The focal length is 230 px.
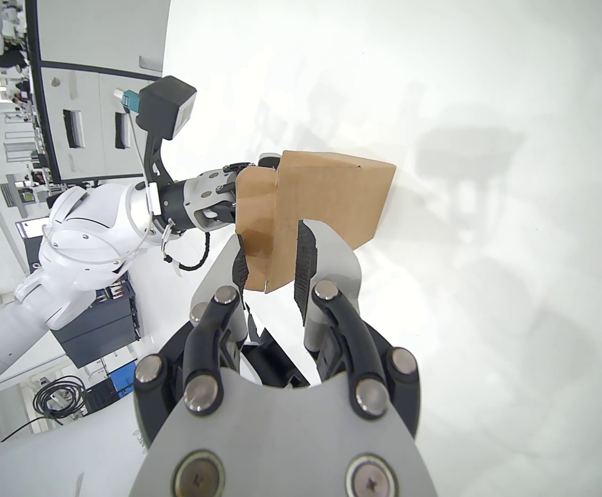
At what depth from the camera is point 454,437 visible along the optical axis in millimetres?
246

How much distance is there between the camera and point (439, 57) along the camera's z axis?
0.573ft

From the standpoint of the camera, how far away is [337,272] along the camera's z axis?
3.69 inches

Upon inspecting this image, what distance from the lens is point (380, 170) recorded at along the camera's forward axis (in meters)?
0.20

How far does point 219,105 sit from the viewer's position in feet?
1.22

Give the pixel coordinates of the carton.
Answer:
(329, 197)

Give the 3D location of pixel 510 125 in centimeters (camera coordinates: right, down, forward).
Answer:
(16.5, -8.7, 15.7)

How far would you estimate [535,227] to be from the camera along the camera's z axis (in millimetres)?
161

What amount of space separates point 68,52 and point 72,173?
0.34m

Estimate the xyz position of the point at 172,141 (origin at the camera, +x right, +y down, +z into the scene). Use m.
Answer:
(-0.274, -0.222, 0.502)

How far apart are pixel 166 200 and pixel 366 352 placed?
248 millimetres

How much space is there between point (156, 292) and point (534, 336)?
3.32 metres

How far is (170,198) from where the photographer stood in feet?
0.79

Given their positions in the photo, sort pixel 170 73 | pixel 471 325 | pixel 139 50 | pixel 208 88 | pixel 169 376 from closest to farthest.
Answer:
pixel 169 376, pixel 471 325, pixel 208 88, pixel 170 73, pixel 139 50

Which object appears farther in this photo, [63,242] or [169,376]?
[63,242]

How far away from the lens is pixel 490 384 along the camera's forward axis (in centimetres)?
20.8

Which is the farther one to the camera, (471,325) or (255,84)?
(255,84)

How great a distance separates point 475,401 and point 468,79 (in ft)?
1.01
